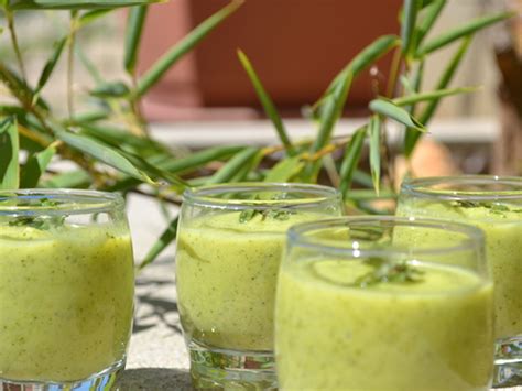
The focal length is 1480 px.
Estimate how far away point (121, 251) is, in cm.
52.7
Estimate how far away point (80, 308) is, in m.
0.513
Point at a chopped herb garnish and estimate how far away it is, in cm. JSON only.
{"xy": [389, 272], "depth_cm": 45.4}
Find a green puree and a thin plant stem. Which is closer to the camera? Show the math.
Green puree: pixel (230, 278), depth ≈ 52.9 cm
Thin plant stem: pixel (71, 63), depth ≈ 68.2 cm
Comparison: 52.9 < 68.2
Answer: green puree
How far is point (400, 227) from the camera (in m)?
0.484
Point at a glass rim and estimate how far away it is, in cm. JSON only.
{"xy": [390, 220], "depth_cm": 48.6}
